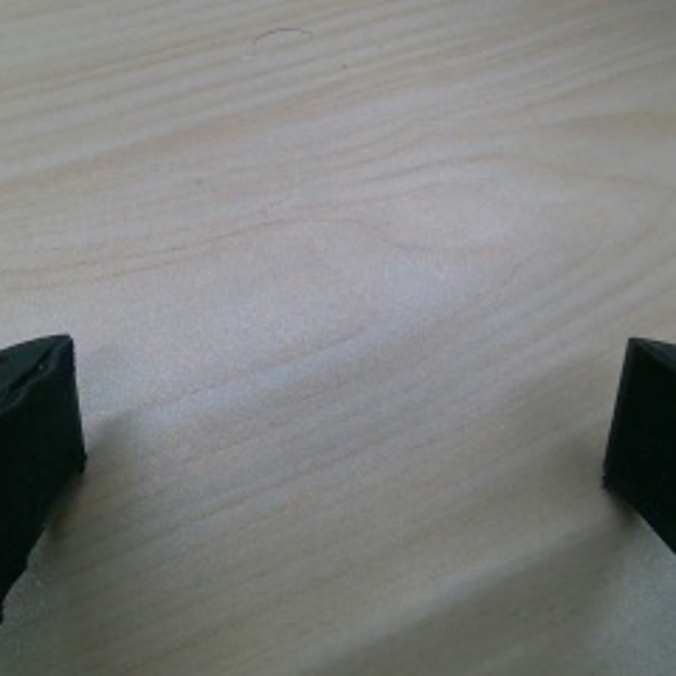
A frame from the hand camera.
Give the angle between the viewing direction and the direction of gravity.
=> 28°
